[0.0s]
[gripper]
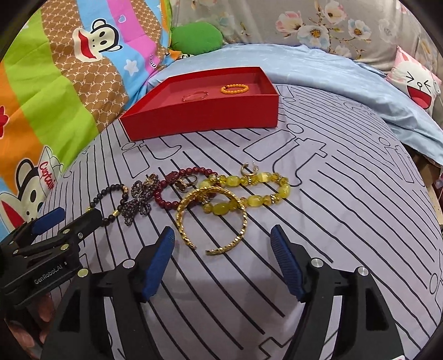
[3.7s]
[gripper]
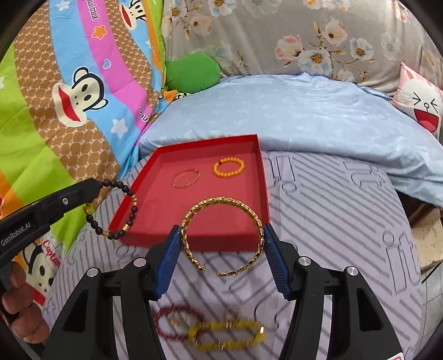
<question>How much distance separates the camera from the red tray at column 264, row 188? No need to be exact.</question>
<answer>24 centimetres</answer>
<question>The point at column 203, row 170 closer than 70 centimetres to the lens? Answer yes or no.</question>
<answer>yes</answer>
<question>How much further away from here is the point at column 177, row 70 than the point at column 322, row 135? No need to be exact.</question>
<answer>46 centimetres</answer>
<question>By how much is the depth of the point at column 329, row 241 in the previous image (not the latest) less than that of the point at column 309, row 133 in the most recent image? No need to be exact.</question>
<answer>24 centimetres</answer>
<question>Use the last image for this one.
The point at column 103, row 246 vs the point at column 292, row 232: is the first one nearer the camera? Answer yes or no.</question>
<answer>no</answer>
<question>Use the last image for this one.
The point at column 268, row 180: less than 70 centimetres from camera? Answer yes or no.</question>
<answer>yes</answer>
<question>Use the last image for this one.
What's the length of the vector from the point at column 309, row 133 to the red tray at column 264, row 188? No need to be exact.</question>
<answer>23 centimetres</answer>
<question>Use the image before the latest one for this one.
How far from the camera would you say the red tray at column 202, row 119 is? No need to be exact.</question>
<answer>22 centimetres</answer>
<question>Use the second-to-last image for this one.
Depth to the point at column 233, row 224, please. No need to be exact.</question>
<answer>14 centimetres</answer>
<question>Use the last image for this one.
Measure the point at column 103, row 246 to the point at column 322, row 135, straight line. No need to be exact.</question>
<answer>52 centimetres</answer>
